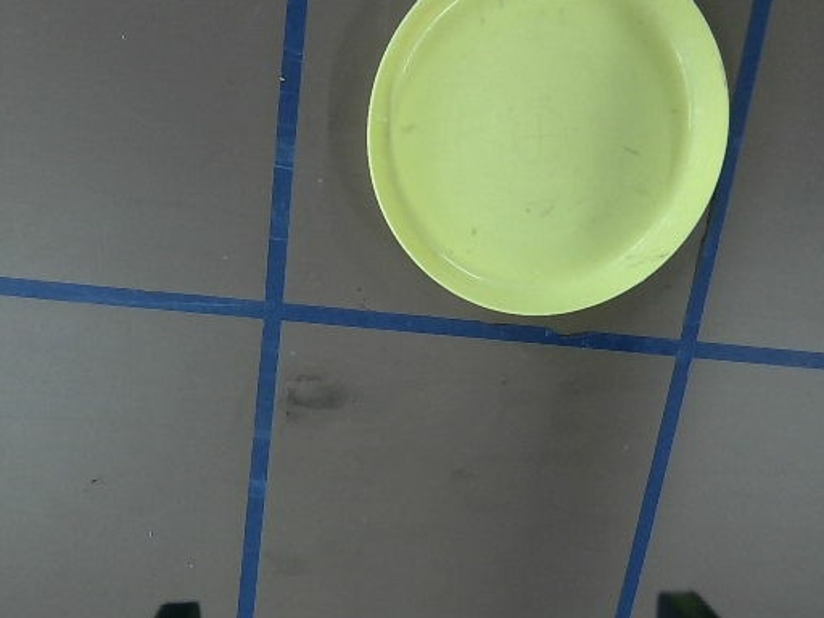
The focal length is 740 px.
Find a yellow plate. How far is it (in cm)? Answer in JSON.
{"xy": [547, 119], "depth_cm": 38.7}
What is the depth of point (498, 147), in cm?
38.8
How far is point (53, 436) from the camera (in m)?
0.416
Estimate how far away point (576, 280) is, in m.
0.404
